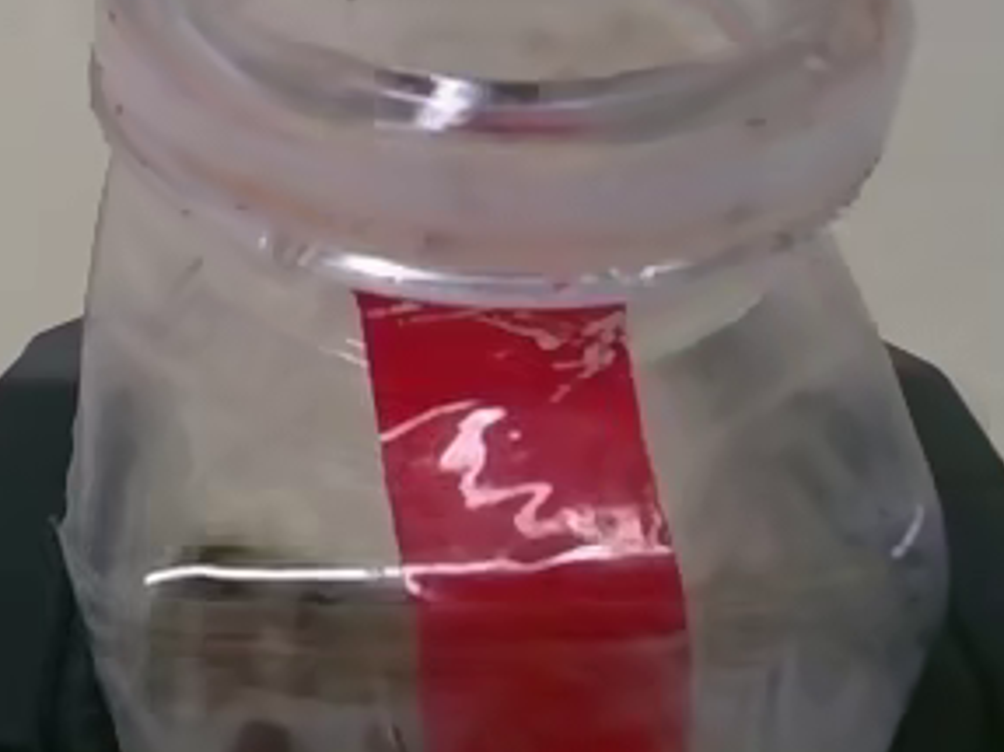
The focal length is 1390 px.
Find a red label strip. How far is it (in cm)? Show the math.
Pixel: (522, 498)
Edges: (421, 677), (685, 649)
Span in pixels = √((685 - 421)² + (677 - 649)²) = 265 px
Physical span ≈ 1.1 cm
Depth = focal length × physical span / span in pixels = 1390 × 1.1 / 265 = 5.8 cm
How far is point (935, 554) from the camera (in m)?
0.064
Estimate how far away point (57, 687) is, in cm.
6.1
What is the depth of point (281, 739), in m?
0.061
